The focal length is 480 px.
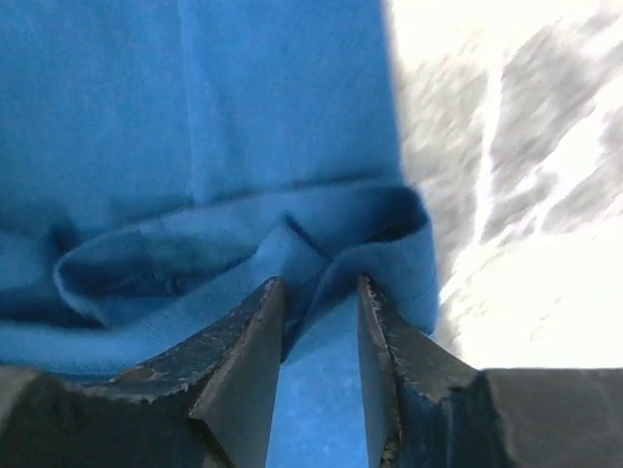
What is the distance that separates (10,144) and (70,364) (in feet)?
0.29

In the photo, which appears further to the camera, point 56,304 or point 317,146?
point 56,304

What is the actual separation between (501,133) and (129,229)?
12.8 centimetres

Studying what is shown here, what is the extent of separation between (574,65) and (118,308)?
171 mm

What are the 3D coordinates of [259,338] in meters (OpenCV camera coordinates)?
(-0.012, 0.024, 0.112)

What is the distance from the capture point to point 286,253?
15.3 cm

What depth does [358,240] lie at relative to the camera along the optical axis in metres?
0.15

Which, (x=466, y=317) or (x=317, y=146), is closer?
(x=317, y=146)

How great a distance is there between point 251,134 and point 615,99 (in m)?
0.11

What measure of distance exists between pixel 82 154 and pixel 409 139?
0.11m

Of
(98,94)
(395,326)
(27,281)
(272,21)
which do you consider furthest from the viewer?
(27,281)

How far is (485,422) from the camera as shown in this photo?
0.03 m

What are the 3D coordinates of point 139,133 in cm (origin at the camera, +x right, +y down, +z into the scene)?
(-5.7, -3.3, 15.9)

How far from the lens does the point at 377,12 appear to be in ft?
0.43

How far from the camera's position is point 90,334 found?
185mm

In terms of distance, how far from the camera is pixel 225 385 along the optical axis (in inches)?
3.20

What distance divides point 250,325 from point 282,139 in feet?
0.22

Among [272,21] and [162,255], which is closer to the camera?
[272,21]

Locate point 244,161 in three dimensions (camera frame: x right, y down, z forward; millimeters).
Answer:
(-22, -24, 155)

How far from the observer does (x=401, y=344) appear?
91 mm

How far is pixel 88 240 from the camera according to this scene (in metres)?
0.17

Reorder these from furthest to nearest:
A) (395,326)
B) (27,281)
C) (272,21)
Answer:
(27,281), (272,21), (395,326)

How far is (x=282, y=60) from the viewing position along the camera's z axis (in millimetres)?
141
